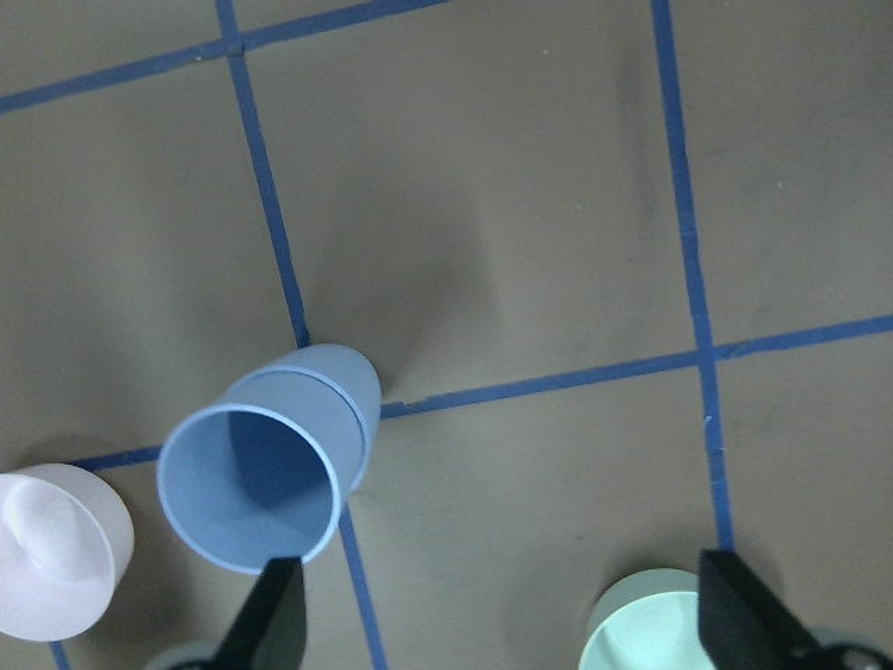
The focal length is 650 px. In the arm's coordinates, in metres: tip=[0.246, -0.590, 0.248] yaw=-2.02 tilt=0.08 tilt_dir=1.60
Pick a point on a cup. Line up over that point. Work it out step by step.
Cup: pixel (66, 529)
Where the gripper would land: (498, 366)
Gap right in the image ≈ -0.303 m
Gap up in the image ≈ -0.115 m
Image right, in the arm's axes = (cos(yaw), sin(yaw)) = (cos(-2.02), sin(-2.02)) = (-0.434, -0.901)
Image up, in the arm's axes = (-sin(yaw), cos(yaw)) = (0.901, -0.434)
Move = gap right × image right + gap up × image up = -0.303 × (-0.434, -0.901) + (-0.115) × (0.901, -0.434) = (0.028, 0.323) m
Goal = tip + move = (0.246, -0.590) + (0.028, 0.323) = (0.274, -0.267) m
Length of the move = √(0.028² + 0.323²) = 0.324 m
Lined up before the move (within 0.02 m)? 0.324 ≥ 0.02, so no
